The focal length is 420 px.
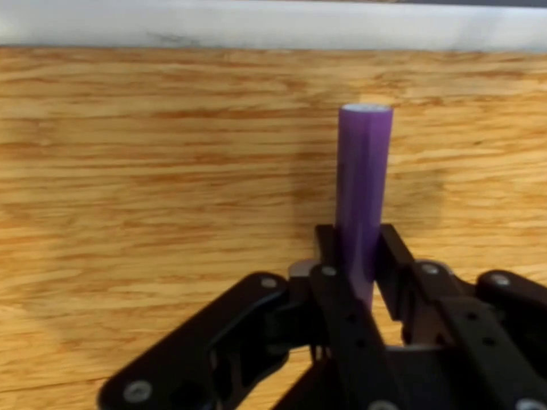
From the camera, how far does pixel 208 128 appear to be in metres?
0.160

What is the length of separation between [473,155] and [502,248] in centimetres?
5.3

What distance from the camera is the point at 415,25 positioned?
16.7 centimetres

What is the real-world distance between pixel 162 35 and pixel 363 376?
0.130 m

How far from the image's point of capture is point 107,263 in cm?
16.9

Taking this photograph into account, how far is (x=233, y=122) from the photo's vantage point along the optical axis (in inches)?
6.36

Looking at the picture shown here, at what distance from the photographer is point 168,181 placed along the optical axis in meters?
0.163

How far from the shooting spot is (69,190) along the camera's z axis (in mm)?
157

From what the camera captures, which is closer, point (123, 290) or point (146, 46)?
point (146, 46)

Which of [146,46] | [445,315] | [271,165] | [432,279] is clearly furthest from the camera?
[271,165]

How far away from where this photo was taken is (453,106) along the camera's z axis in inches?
6.98

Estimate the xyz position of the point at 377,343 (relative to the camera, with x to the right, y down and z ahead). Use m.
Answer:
(0.022, 0.030, 0.089)

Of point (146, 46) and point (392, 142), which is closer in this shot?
point (146, 46)

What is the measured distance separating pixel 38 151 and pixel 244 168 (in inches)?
2.93

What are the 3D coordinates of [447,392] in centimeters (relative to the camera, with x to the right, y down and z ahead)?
(3.5, 3.8, 8.3)

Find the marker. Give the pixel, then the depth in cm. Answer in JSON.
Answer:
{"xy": [364, 165], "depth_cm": 14.4}

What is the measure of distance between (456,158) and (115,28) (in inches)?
5.79

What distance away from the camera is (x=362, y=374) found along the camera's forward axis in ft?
0.253
